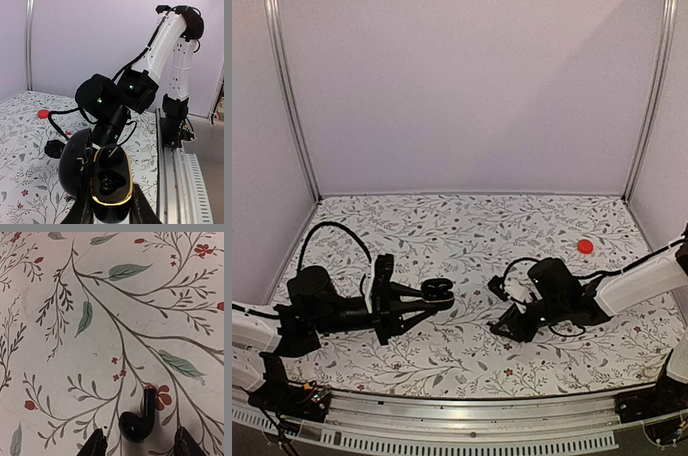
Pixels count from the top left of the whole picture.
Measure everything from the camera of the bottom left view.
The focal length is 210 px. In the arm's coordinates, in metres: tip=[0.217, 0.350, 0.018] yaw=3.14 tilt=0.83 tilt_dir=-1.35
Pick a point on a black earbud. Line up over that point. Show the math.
Black earbud: pixel (138, 422)
Spot straight below the gripper: (142, 434)
Offset right in the picture ~ -0.002 m
Offset up in the picture ~ 0.007 m
Picture right, in the arm's axes = (cos(yaw), sin(yaw)) = (cos(3.14), sin(3.14)) = (-1.000, 0.002)
Picture up, in the arm's axes = (-sin(yaw), cos(yaw)) = (-0.002, -1.000)
Move = offset right * picture right + offset up * picture up = -0.002 * (-1.000, 0.002) + 0.007 * (-0.002, -1.000) = (0.002, -0.007) m
New position = tip + move = (0.217, 0.350) + (0.002, -0.007) = (0.219, 0.343) m
Length of the move = sqrt(0.002**2 + (-0.007)**2) = 0.007 m
Lined up to begin with (within 0.02 m)? 0.007 < 0.02, so yes
